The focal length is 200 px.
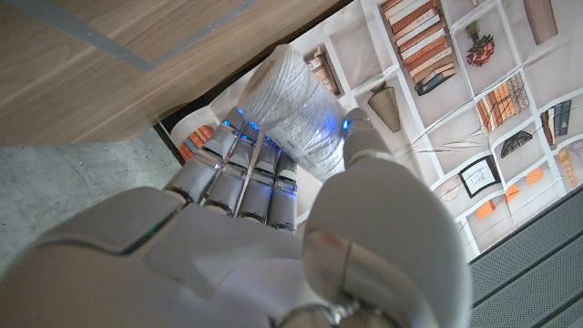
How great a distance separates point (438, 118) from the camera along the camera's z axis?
23.68 inches

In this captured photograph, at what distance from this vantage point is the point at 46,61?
0.213 metres

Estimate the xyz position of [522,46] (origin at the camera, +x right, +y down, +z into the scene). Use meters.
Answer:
(0.691, -0.331, 0.595)

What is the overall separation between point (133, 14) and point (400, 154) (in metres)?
0.649

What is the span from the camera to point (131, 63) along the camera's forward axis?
11.36 inches

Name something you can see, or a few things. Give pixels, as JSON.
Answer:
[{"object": "string", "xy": [293, 107]}]

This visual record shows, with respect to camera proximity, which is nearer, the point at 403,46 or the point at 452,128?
the point at 403,46

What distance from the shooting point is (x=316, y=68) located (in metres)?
0.547

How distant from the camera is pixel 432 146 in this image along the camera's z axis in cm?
61.2

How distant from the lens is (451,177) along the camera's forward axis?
0.633 meters

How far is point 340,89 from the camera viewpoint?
1.872ft

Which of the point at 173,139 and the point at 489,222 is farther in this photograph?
the point at 489,222

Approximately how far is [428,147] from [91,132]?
0.842 m

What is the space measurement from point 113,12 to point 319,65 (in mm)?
445

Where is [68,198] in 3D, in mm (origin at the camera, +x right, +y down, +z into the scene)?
(-381, 47, 352)

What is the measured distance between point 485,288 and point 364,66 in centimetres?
144.3

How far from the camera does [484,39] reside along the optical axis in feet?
1.906

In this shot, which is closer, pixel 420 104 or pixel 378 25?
pixel 378 25
